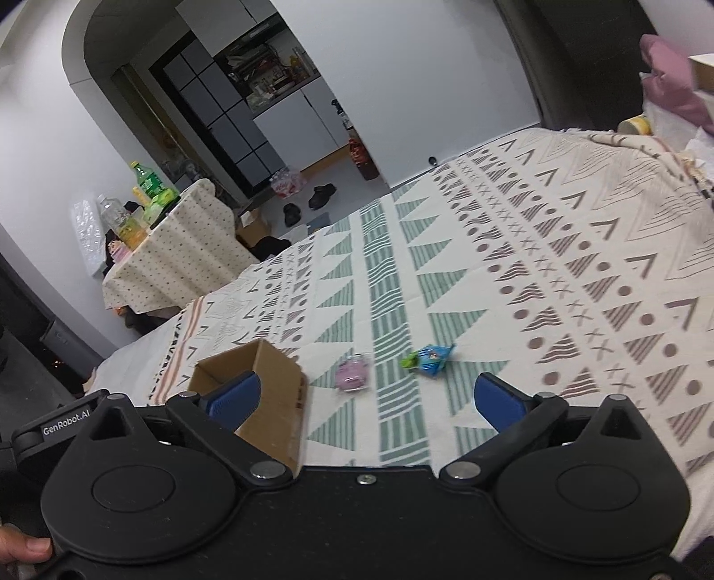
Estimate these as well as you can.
1. Out of the point at 282,92 and the point at 371,448, which is closer in?
point at 371,448
2. Tell which is farther away: the point at 300,95 or the point at 434,440.
point at 300,95
3. Camera distance of the point at 171,176, in m?
2.7
4. The point at 174,72 is less than 5 meters from camera, true?
Yes
5. I'd like the distance from the camera to the point at 381,338. (Unit: m)
0.4
